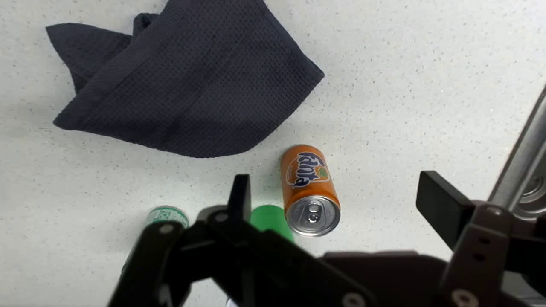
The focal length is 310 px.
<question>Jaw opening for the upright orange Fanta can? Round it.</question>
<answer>5 centimetres</answer>
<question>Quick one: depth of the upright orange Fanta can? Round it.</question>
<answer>33 centimetres</answer>
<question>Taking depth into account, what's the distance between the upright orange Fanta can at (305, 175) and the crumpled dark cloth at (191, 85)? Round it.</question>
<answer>14 centimetres</answer>
